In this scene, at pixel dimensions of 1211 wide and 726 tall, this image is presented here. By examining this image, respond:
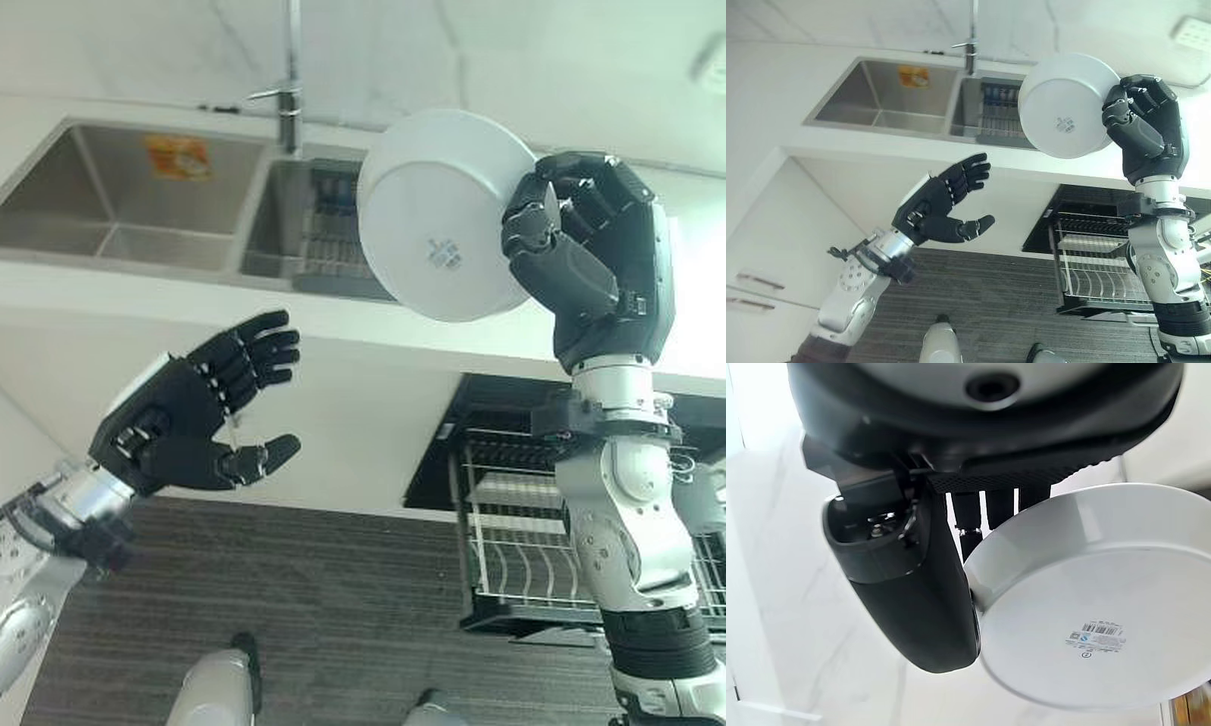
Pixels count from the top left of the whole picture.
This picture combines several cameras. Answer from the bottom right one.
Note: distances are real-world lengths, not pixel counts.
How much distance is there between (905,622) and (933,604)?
1.0 centimetres

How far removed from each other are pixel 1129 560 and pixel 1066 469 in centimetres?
5.5

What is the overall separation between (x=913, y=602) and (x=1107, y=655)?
0.131 meters

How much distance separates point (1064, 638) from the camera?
0.128m

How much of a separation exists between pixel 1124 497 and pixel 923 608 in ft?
0.308

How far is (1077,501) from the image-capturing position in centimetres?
10.0

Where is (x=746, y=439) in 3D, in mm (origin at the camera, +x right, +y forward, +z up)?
(-909, 908, 454)

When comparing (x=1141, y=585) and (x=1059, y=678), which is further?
(x=1059, y=678)

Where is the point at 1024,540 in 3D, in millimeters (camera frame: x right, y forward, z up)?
(26, 108, 5)

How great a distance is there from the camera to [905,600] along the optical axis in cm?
6.2

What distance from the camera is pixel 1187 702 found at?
482 millimetres

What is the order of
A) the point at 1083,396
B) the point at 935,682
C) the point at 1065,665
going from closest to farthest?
the point at 1083,396
the point at 1065,665
the point at 935,682

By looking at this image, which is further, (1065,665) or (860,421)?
(1065,665)

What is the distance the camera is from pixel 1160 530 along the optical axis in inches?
3.61

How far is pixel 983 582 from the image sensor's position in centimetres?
11.5

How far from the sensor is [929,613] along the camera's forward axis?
0.067 meters

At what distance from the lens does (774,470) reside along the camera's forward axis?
88.4 cm
